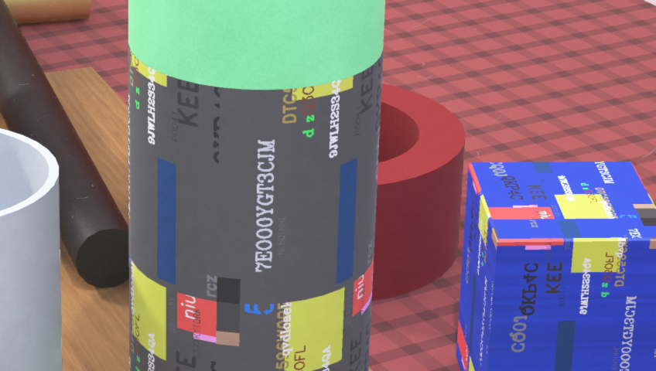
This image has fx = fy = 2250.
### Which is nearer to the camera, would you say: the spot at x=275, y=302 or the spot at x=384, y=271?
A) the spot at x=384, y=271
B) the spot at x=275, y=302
B)

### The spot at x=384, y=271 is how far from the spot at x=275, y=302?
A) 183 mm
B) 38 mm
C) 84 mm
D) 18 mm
A)

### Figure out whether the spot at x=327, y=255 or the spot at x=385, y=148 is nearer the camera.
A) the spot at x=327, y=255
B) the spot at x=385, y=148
A)

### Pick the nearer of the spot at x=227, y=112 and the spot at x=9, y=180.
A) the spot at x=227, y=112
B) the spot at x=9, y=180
A)

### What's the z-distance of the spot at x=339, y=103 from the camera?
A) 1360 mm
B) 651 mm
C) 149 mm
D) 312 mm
B)

